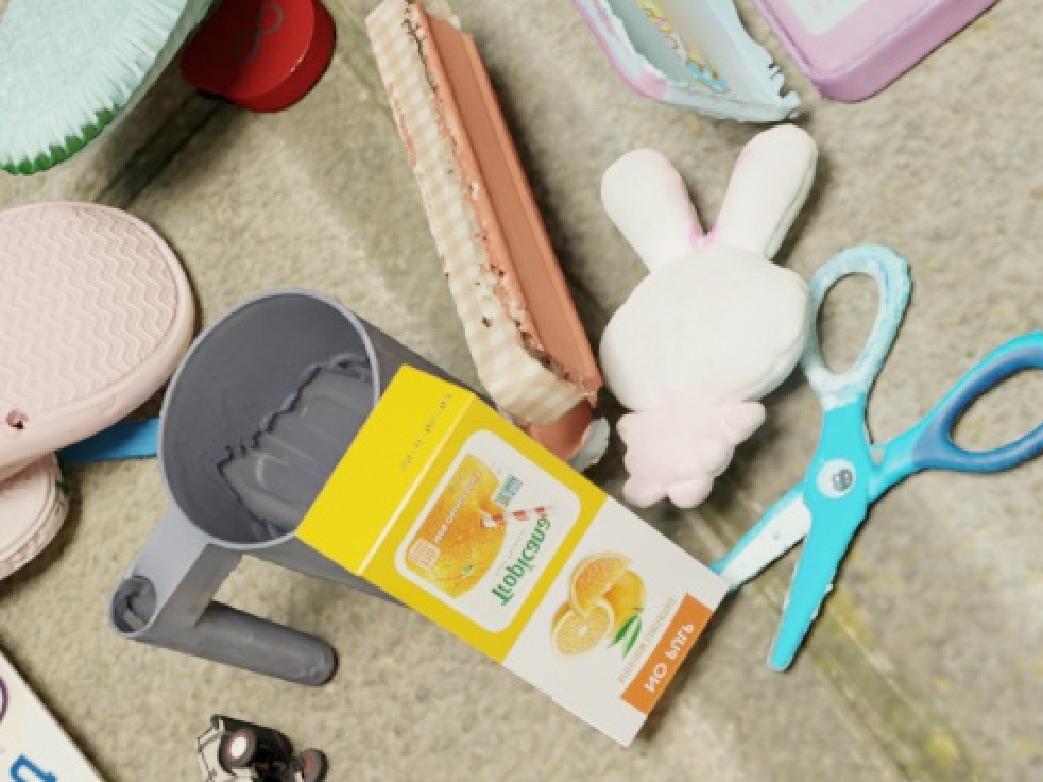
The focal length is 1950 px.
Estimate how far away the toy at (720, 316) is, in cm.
60.8
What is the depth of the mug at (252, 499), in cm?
63.4
